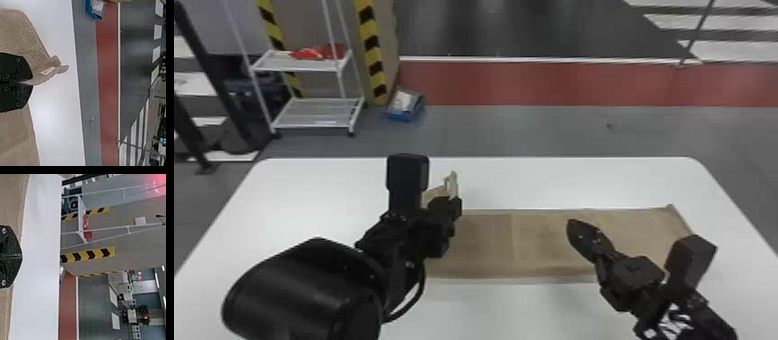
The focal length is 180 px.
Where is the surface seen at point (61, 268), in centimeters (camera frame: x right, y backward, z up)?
(-27.4, -224.7, -13.9)

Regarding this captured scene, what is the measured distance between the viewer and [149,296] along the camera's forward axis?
44.309ft

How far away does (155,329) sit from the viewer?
12.87 m

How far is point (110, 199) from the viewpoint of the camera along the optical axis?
2.51 m

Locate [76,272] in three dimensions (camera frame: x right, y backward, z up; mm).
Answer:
(-99, -2842, -240)

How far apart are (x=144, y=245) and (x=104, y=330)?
3634 millimetres

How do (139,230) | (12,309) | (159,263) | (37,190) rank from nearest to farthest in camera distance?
(12,309) < (37,190) < (139,230) < (159,263)

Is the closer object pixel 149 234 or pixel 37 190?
pixel 37 190

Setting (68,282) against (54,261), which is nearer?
(54,261)

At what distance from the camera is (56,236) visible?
520mm

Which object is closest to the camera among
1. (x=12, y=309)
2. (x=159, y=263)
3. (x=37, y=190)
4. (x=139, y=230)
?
(x=12, y=309)

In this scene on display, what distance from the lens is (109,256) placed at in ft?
7.42

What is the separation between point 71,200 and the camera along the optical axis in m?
2.74

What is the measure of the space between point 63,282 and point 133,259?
1.09 m

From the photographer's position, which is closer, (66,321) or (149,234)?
(149,234)

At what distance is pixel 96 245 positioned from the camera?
7.546 ft

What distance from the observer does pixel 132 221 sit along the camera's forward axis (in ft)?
7.44

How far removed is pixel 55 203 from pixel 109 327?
19.076 ft

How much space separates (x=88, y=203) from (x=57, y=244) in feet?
7.31

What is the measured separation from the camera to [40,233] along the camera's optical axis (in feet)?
1.43

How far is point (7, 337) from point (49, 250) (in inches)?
9.59

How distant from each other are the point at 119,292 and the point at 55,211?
28.299 ft

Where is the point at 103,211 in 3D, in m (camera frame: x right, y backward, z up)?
(0.278, -2.469, 0.633)
